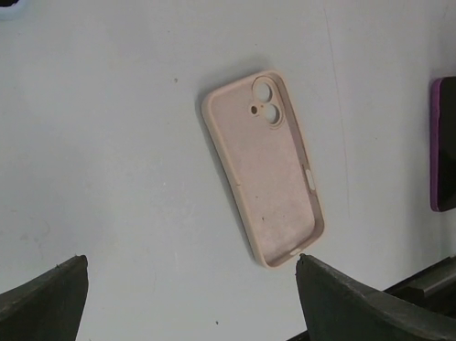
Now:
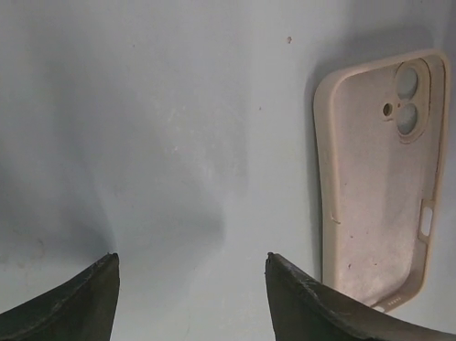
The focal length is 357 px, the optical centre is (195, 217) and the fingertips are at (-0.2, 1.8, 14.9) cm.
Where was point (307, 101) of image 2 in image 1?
[197, 114]
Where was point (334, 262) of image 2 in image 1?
[249, 217]
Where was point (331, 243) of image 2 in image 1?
[240, 202]
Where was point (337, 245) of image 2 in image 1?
[245, 202]
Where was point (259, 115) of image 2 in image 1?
[169, 127]
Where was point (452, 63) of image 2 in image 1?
[288, 76]
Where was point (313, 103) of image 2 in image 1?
[202, 115]
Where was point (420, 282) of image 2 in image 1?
[323, 225]
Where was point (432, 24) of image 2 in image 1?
[269, 55]
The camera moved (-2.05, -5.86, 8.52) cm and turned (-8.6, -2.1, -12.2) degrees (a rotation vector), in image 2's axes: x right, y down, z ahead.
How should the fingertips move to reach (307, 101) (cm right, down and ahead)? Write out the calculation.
Match in image 1: (197, 114)
Lens distortion: small
Without the rotation = (197, 114) rotated by (8.6, 2.1, 12.2) degrees = (239, 57)
Parallax in x = 239 - 307 = -68 px
Pixels from centre = 239 - 195 = 44 px
Depth = (focal length × move right - pixels from centre × move ahead) / parallax = (357 × (-2.05) - 44 × 8.52) / (-68) = (-731.85 - 374.88) / (-68) = -1106.73 / (-68) = 16.3 cm
Right of the camera = (x - centre x) × depth / focal length = (307 - 195) × 16.3 / 357 = 5.1 cm
Down from the camera = (y - centre y) × depth / focal length = (101 - 217) × 16.3 / 357 = -5.3 cm
Offset = (right, down, depth) - fingertips = (5.1, -5.3, 16.3) - (-0.2, 1.8, 14.9) = (5.3, -7.1, 1.4) cm
If I closed now, would that point be between the fingertips? no
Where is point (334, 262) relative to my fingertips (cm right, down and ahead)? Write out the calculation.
Match in image 1: (249, 217)
Lens distortion: small
Without the rotation = (249, 217) rotated by (8.6, 2.1, 12.2) degrees = (267, 176)
Parallax in y = 176 - 262 = -86 px
Pixels from centre = 176 - 217 = -41 px
Depth = (focal length × move down - pixels from centre × move ahead) / parallax = (357 × (-5.86) - (-41) × 8.52) / (-86) = (-2092.02 - (-349.32)) / (-86) = -1742.7 / (-86) = 20.3 cm
Right of the camera = (x - centre x) × depth / focal length = (334 - 195) × 20.3 / 357 = 7.9 cm
Down from the camera = (y - centre y) × depth / focal length = (262 - 217) × 20.3 / 357 = 2.6 cm
Offset = (right, down, depth) - fingertips = (7.9, 2.6, 20.3) - (-0.2, 1.8, 14.9) = (8.1, 0.8, 5.4) cm
If I closed now, would that point be between the fingertips? no
